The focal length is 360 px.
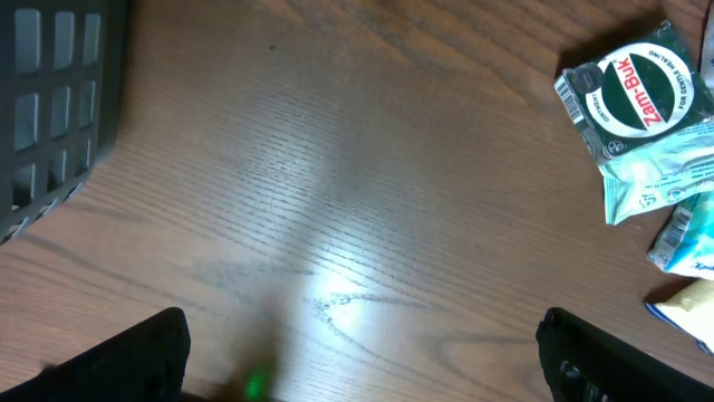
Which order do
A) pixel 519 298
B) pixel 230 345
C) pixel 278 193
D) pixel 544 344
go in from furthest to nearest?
pixel 230 345 → pixel 519 298 → pixel 278 193 → pixel 544 344

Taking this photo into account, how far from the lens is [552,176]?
268mm

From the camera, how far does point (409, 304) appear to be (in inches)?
12.47

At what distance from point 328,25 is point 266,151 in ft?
0.316

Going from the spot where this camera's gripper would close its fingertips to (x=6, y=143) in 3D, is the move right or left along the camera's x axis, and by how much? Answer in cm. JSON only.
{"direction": "left", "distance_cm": 15.0}

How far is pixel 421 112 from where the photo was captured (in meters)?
0.252

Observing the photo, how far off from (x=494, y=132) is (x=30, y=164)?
26.9 cm

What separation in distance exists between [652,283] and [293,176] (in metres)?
0.311

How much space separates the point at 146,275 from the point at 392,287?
0.212 m

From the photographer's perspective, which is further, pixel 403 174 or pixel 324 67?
pixel 403 174

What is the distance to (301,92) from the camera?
248 mm

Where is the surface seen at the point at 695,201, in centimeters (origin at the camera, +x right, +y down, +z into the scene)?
(23.7, 0.0, 25.3)

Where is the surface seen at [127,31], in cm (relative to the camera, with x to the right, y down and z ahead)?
(-15.2, -11.2, 23.6)

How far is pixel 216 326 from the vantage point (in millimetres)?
331

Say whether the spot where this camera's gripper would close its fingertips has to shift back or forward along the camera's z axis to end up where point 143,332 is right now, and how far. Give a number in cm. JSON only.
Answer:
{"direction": "back", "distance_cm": 1.7}

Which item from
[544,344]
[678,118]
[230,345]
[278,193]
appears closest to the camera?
[544,344]

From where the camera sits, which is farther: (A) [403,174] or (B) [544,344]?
(A) [403,174]

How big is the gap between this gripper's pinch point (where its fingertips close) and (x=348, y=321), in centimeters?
24.2

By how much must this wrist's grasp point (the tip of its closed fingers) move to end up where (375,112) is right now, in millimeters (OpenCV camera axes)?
(12, -96, 157)

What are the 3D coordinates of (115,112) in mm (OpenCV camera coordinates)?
(-170, -63, 251)

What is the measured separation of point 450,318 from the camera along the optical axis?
1.056 ft

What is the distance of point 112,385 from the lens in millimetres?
68

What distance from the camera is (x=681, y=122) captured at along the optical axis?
210 millimetres

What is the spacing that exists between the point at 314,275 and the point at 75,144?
0.186 meters

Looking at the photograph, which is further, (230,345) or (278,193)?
(230,345)

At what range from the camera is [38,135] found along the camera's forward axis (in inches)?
6.77
